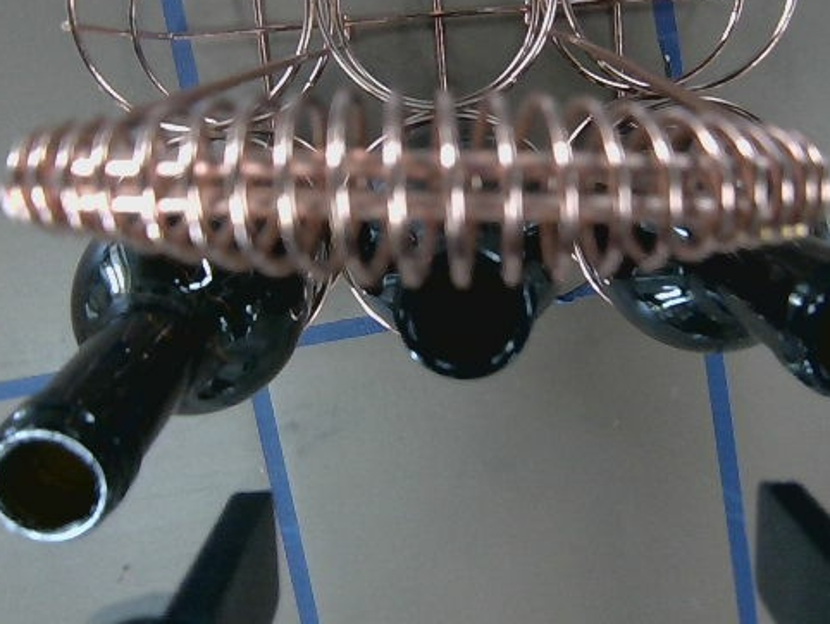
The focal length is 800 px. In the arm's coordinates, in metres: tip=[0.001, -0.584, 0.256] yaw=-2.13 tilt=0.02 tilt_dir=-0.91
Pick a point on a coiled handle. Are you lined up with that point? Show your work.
Coiled handle: at (415, 185)
Going straight down, the gripper lands at: (475, 287)
Offset right in the image ≈ -0.016 m
Offset up in the image ≈ 0.064 m
Image right, in the arm's axes = (cos(yaw), sin(yaw)) = (cos(-2.13), sin(-2.13)) = (-0.531, -0.848)
Image up, in the arm's axes = (-sin(yaw), cos(yaw)) = (0.848, -0.531)
Move = offset right × image right + offset up × image up = -0.016 × (-0.531, -0.848) + 0.064 × (0.848, -0.531) = (0.063, -0.020) m
New position = tip + move = (0.001, -0.584) + (0.063, -0.020) = (0.064, -0.604) m
Length of the move = √(0.063² + (-0.020)²) = 0.066 m
Lined up (within 0.02 m)? 0.066 ≥ 0.02, so no
